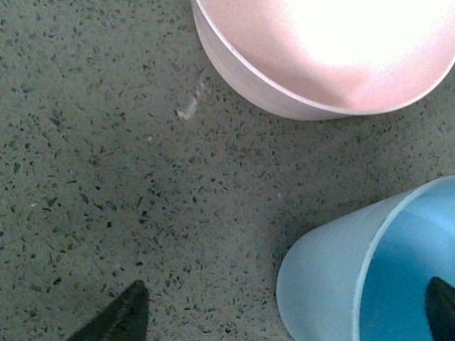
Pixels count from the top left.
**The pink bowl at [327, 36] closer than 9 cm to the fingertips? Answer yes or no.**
no

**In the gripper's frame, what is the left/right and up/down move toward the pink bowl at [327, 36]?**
2.8 cm to the right, then 4.1 cm up

